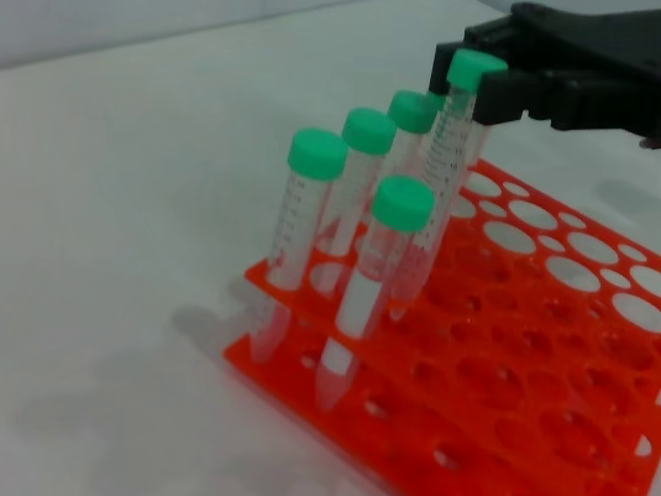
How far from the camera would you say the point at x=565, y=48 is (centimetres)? 28.7 centimetres
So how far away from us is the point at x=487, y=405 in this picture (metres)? 0.292 metres
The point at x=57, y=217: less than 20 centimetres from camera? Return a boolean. False
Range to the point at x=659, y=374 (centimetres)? 34.3 centimetres
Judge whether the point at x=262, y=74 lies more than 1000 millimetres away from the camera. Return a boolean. False
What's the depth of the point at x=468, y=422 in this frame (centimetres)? 26.8 centimetres
